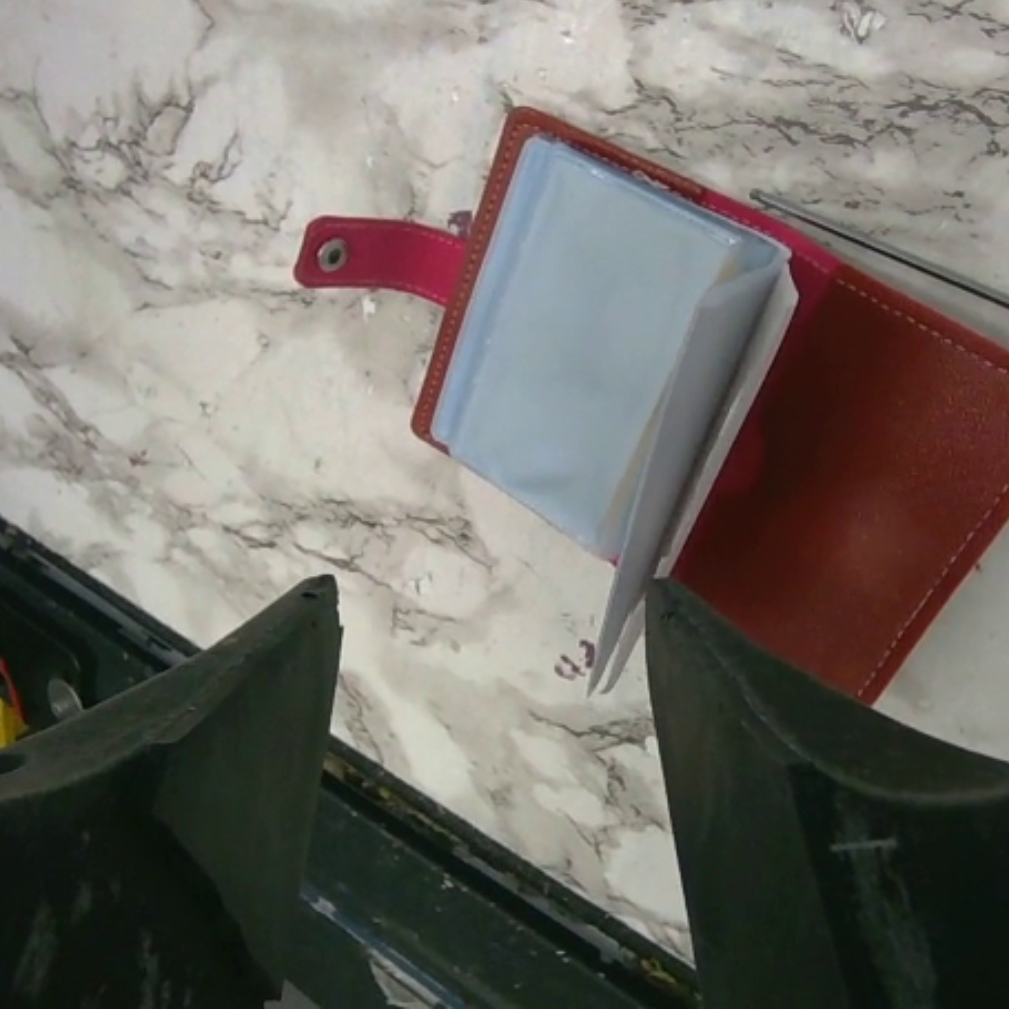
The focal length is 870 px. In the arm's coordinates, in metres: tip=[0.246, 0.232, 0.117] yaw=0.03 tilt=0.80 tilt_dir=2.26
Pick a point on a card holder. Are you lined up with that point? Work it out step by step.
Card holder: pixel (573, 355)
Where the gripper would land if lowered vertically: (712, 467)
Error right in the picture ≈ -0.035 m
Error up in the picture ≈ 0.030 m
Picture right, in the arm's axes = (cos(yaw), sin(yaw)) = (cos(0.03), sin(0.03)) = (1.000, 0.030)
Picture up, in the arm's axes = (-sin(yaw), cos(yaw)) = (-0.030, 1.000)
Move = error right * picture right + error up * picture up = -0.035 * (1.000, 0.030) + 0.030 * (-0.030, 1.000) = (-0.036, 0.029) m
Goal = tip + move = (0.246, 0.232) + (-0.036, 0.029) = (0.210, 0.261) m
Length of the move = sqrt((-0.036)^2 + 0.029^2) = 0.046 m
Lined up (within 0.02 m)? 0.046 >= 0.02, so no
